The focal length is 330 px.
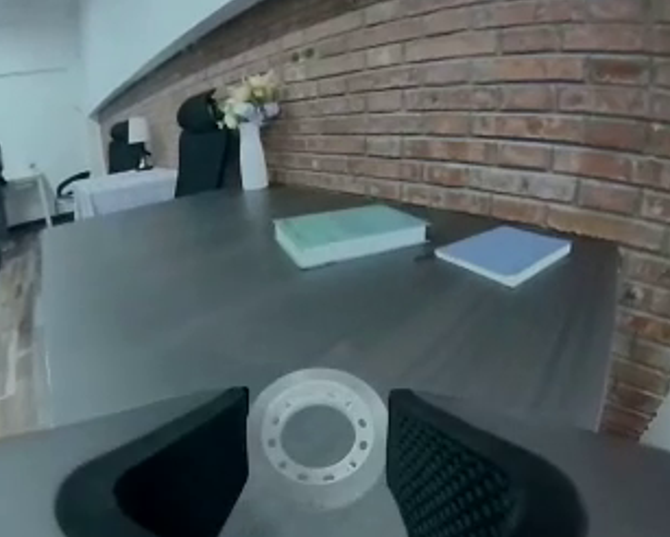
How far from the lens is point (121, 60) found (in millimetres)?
1888

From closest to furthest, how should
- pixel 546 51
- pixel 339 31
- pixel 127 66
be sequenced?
pixel 546 51, pixel 339 31, pixel 127 66

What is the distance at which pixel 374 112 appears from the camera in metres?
0.818

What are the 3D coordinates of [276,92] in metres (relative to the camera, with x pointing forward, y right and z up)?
(1.011, -0.200, 0.593)

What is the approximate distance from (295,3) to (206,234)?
813 millimetres

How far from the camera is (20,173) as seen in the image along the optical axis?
3151mm

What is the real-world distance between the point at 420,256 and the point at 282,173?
0.793 meters

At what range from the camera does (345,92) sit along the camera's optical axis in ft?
2.815

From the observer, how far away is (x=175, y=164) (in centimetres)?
191.7

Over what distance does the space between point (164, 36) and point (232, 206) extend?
45.83 inches

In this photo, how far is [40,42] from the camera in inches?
109.68

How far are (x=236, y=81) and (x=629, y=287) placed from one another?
1442mm

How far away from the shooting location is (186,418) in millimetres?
78

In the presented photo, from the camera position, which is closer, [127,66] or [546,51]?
[546,51]

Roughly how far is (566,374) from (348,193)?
800mm

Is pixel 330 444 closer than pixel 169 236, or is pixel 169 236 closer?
pixel 330 444

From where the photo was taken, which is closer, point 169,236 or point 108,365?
point 108,365

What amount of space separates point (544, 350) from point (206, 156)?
1365 millimetres

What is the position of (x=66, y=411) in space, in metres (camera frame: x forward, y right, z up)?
(0.235, -0.234, -0.133)

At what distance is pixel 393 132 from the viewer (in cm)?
79.7

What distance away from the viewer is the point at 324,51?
0.855m

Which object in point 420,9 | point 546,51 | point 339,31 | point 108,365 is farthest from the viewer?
point 339,31

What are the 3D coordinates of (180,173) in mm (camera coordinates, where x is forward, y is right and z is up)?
(1501, -773, 462)
